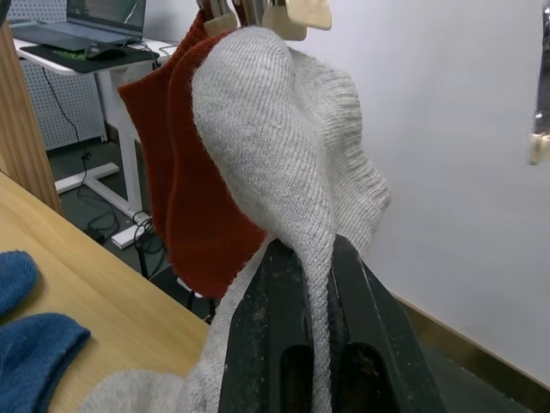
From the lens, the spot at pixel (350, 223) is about 11 cm away.
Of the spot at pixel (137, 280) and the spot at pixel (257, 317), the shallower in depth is the spot at pixel (257, 317).
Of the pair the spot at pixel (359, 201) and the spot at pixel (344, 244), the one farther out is the spot at pixel (359, 201).
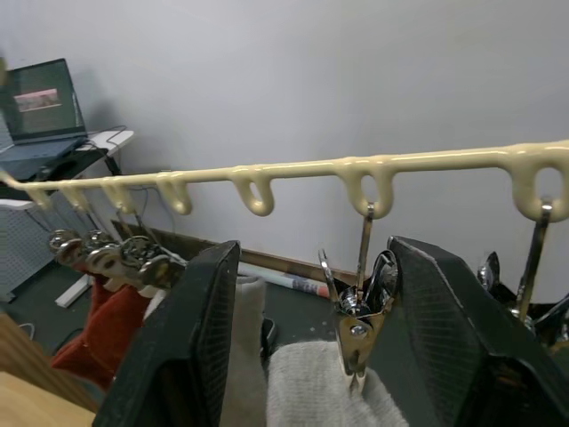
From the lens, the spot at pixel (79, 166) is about 91 cm away.
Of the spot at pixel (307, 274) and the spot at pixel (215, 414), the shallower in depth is the spot at pixel (215, 414).
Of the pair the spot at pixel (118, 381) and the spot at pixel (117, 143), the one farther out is the spot at pixel (117, 143).
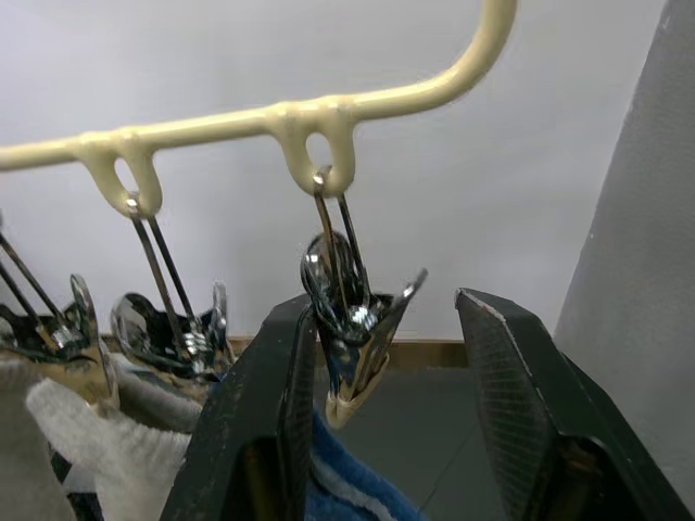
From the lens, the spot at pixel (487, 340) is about 9 cm away.
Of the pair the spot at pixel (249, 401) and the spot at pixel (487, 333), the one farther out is the spot at pixel (487, 333).
